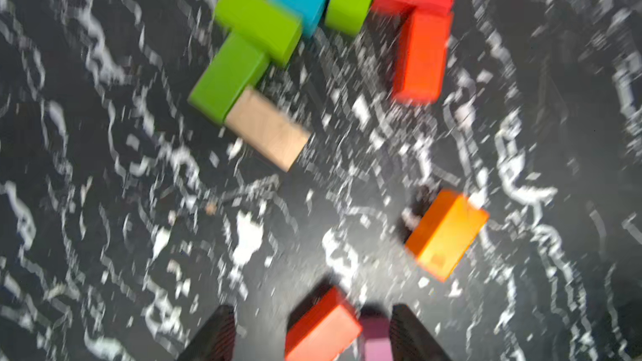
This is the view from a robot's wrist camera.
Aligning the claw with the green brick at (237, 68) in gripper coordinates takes 2.2 in to the left and 2.1 in up.
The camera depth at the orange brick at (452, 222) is 8.5 in.
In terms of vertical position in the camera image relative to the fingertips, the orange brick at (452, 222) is further up.
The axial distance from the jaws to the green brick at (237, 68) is 6.0 in.
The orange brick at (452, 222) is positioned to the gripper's right.
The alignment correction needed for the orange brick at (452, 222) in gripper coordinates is 4.2 in to the right and 1.9 in down.
